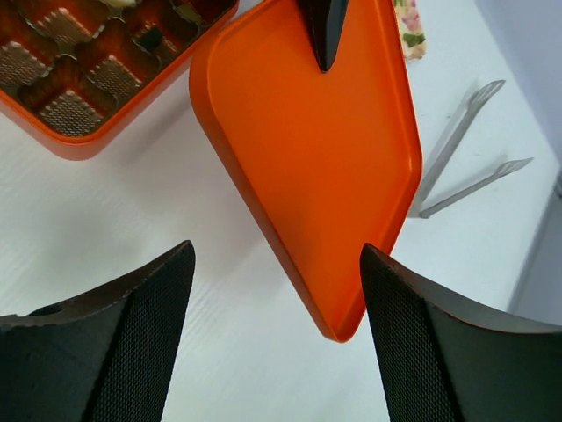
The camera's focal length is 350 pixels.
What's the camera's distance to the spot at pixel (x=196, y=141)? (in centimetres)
approximately 29.9 centimetres

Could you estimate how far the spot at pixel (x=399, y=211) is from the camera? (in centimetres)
approximately 27.5 centimetres

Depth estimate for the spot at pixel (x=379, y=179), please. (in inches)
approximately 9.8 inches

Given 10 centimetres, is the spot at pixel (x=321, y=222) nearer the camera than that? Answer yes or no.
no

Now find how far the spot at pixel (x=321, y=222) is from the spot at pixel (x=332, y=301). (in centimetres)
approximately 5.4 centimetres

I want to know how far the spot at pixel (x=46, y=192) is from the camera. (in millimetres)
approximately 241 millimetres

